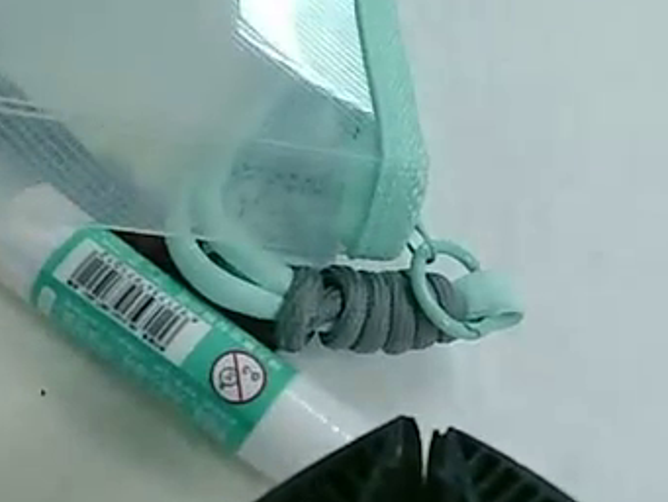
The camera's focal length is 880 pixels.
[INFO] measured distance the surface at 527,99 to the surface at 281,446: 12.8cm
[INFO] measured distance the surface at 520,195 to the surface at 208,75: 8.1cm
[INFO] measured distance the surface at 555,304 to the surface at 345,287: 6.7cm
